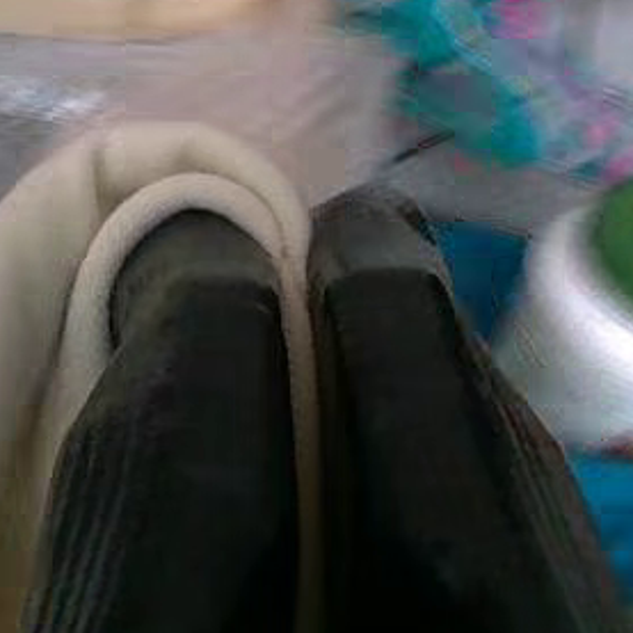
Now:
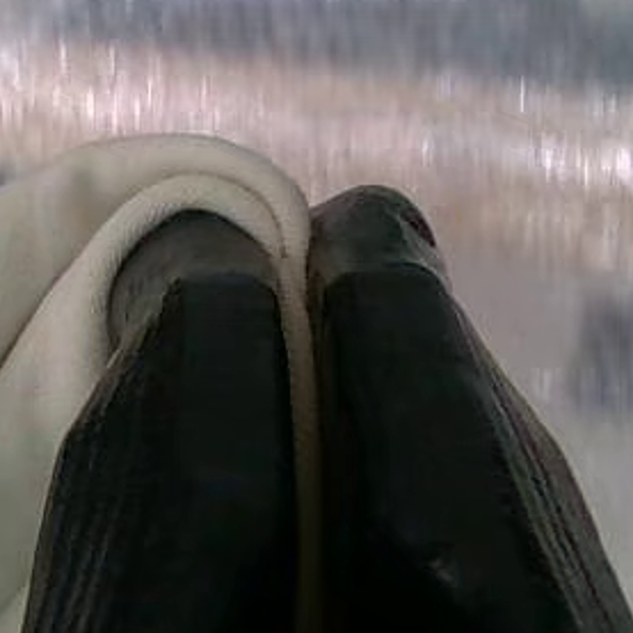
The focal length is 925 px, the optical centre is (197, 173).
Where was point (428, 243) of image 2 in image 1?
on the gripper
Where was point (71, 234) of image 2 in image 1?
moved
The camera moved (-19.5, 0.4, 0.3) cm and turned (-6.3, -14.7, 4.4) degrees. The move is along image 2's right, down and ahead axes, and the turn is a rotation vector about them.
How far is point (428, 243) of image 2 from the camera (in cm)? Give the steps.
Same point in image 1: it moves with the camera, so can't triangulate
Estimated depth ≈ 8.8 cm
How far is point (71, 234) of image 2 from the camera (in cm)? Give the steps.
Same point in image 1: it moved, so can't triangulate
Estimated depth ≈ 10.0 cm
